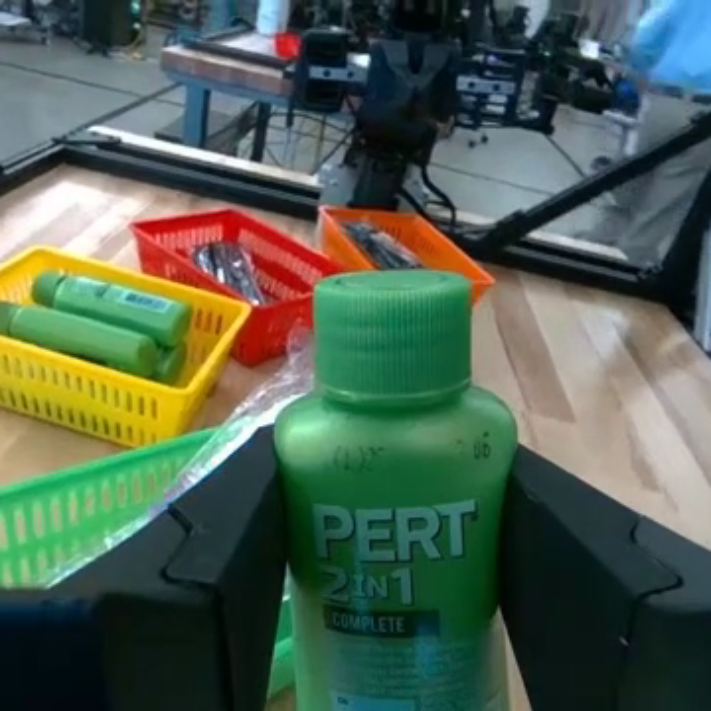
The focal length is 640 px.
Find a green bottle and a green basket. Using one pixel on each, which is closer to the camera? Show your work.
Green bottle: at (87, 297), depth ≈ 38.6 cm
Green basket: at (8, 534), depth ≈ 24.9 cm
Compare the depths: 24.9 < 38.6
Answer: green basket
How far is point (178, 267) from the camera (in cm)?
45.7
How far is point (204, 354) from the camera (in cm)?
42.2
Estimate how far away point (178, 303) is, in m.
0.398
